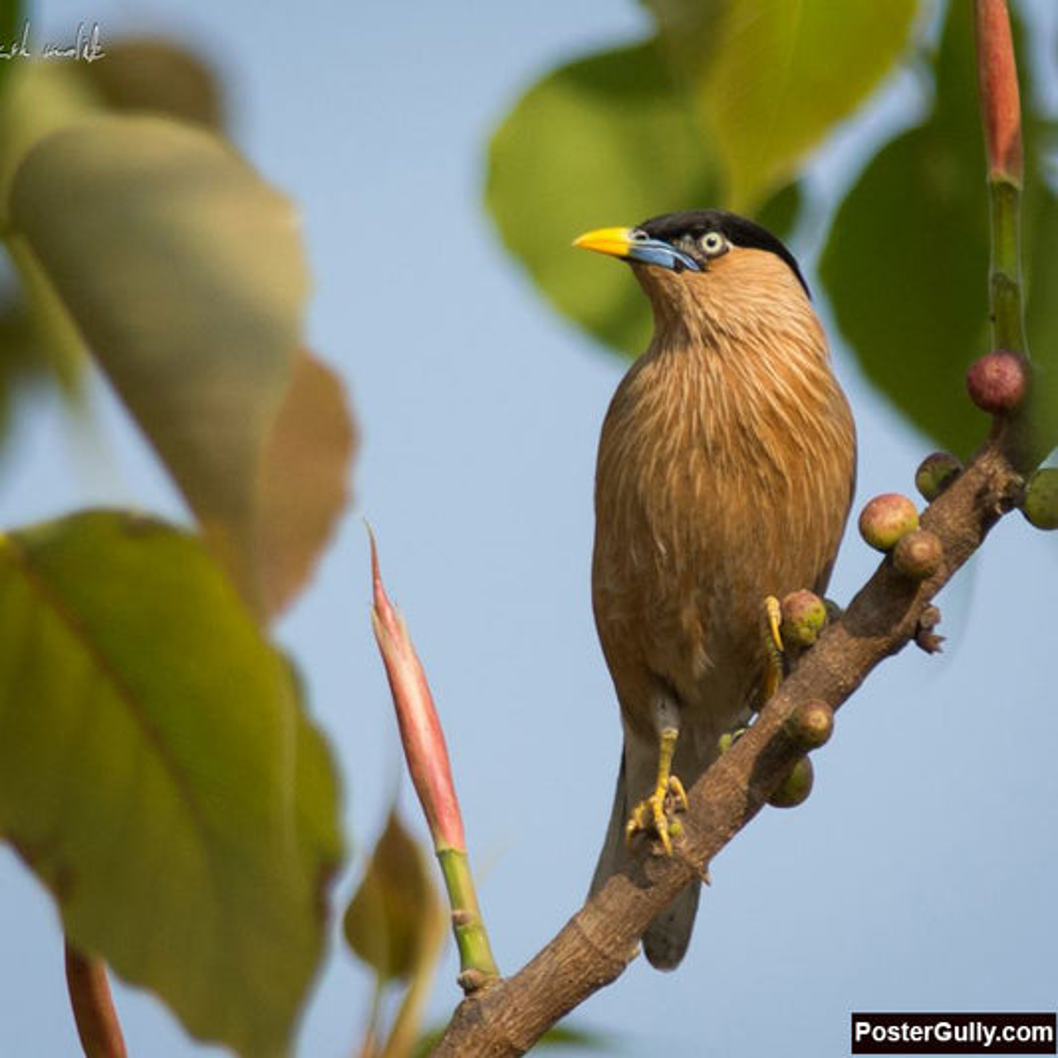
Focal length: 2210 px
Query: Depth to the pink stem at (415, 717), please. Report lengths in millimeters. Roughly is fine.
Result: About 503 millimeters.
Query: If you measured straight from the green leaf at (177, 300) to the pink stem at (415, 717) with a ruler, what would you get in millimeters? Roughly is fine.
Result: About 162 millimeters.
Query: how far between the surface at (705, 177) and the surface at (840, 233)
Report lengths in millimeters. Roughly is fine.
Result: About 55 millimeters.
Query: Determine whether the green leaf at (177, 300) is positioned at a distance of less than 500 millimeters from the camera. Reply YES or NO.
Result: YES.
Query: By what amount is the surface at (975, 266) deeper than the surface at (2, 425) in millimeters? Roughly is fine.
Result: About 103 millimeters.
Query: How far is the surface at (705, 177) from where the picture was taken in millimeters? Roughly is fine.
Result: About 481 millimeters.
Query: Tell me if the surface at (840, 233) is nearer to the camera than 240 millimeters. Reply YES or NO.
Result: NO.
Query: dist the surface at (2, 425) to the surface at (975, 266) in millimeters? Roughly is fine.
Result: About 231 millimeters.
